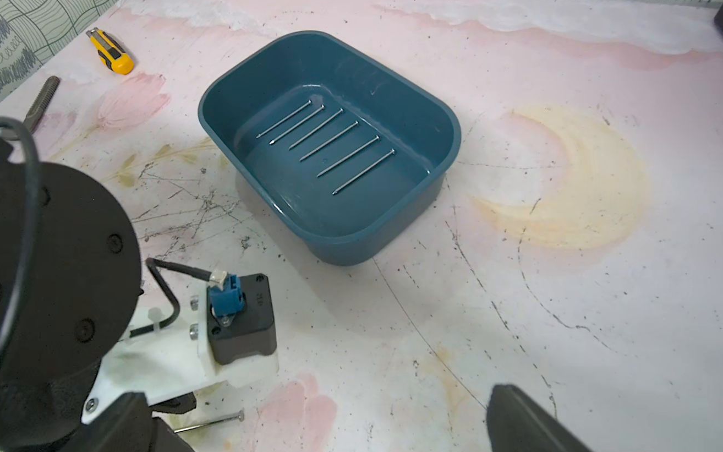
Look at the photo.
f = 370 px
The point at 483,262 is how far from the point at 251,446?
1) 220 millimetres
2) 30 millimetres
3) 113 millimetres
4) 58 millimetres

1) 220 millimetres

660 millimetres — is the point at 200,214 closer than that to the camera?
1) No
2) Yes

2) Yes

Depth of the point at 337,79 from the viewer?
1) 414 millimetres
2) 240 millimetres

1) 414 millimetres

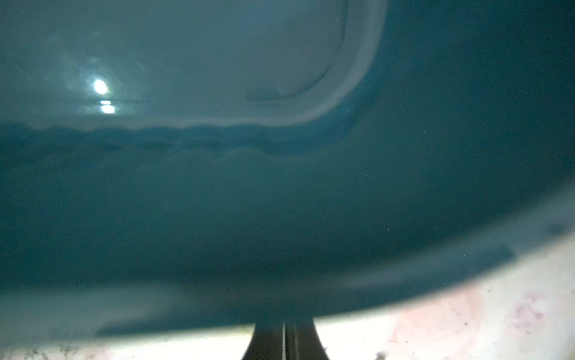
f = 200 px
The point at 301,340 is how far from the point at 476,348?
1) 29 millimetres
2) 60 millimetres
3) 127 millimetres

3) 127 millimetres

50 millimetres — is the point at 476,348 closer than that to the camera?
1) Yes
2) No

2) No

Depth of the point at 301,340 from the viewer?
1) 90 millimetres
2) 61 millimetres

2) 61 millimetres

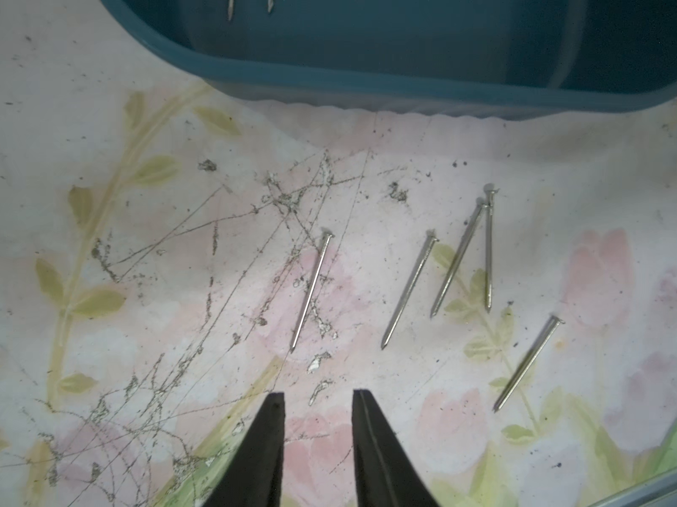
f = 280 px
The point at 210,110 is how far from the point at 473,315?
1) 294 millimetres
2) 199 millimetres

2) 199 millimetres

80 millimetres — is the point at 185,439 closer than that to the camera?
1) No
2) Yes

1) No

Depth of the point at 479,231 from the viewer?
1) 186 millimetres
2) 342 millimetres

1) 186 millimetres

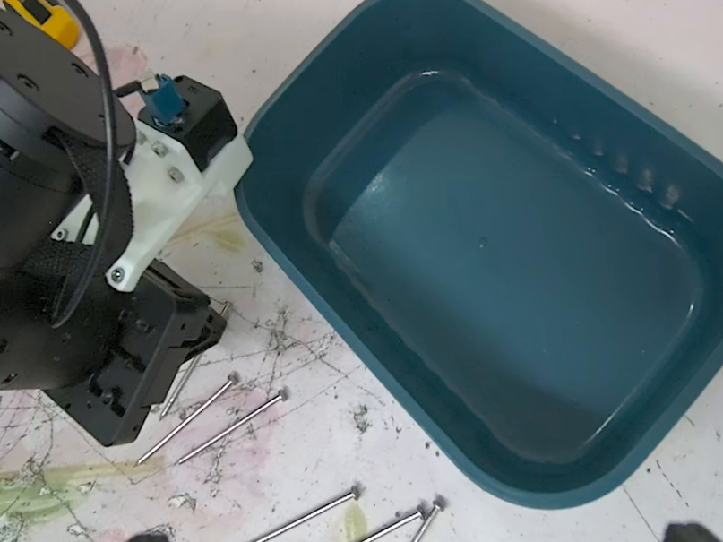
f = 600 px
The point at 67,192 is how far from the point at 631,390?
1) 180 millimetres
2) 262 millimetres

2) 262 millimetres

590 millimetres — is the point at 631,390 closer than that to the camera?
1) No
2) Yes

2) Yes

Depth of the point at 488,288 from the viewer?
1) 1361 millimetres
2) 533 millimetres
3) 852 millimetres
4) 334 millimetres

4) 334 millimetres

